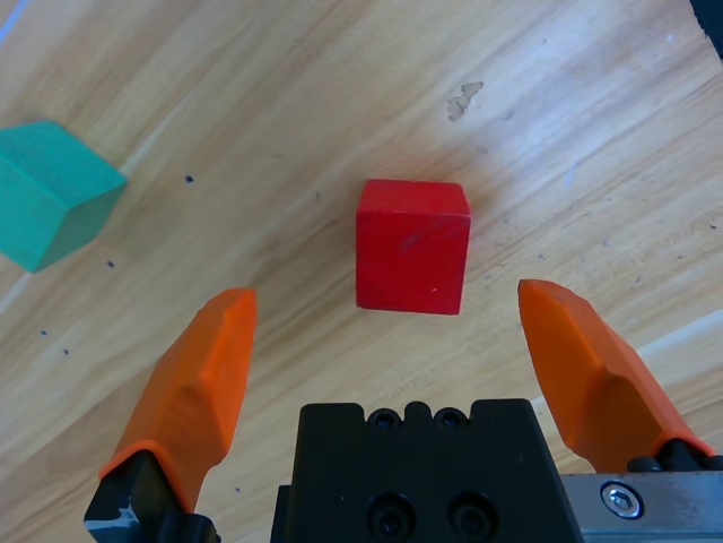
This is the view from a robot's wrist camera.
1. Knock the red cube near (414, 244) into the green cube near (51, 192): which way does the green cube near (51, 192) go on camera, right or left?
Left.
2. If the red cube near (414, 244) and the green cube near (51, 192) traded places, would the red cube near (414, 244) end up to the right or left of the green cube near (51, 192)?
Left.
